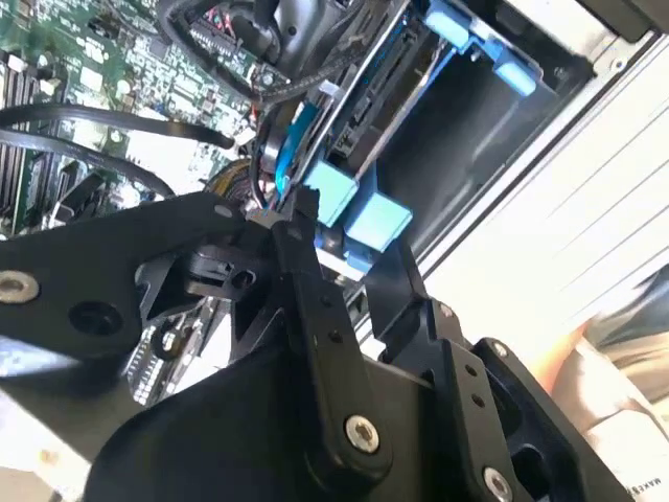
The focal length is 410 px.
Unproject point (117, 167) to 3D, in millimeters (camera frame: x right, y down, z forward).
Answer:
(-78, -30, 148)

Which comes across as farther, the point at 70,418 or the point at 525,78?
the point at 525,78

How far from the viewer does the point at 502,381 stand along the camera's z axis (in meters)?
0.107

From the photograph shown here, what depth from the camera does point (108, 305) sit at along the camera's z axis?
2.60 inches

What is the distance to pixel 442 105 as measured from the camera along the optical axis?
0.262 meters

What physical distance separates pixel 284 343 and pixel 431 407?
0.034 metres

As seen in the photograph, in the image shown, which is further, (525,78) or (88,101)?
(88,101)

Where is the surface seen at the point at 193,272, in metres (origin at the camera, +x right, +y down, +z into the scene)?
(-0.033, 0.005, 0.099)

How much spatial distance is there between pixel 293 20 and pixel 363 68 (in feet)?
0.470

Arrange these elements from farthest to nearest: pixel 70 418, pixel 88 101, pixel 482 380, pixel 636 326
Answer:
pixel 636 326 → pixel 88 101 → pixel 482 380 → pixel 70 418

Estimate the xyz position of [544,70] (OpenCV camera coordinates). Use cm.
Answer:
(8.0, -6.8, 15.5)

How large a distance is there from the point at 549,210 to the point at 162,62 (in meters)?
0.331

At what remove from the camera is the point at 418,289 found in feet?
0.433

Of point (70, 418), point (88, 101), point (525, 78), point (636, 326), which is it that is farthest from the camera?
point (636, 326)

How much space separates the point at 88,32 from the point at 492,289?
0.401 meters

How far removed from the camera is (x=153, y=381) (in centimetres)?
37.8

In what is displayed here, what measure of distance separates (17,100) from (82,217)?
0.300 feet

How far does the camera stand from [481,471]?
0.225 feet

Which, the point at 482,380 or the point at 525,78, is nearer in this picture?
the point at 482,380

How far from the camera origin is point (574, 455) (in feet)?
0.284

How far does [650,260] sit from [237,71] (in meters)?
0.404

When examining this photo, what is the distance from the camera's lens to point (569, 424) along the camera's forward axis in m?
0.096

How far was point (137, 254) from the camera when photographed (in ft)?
0.257
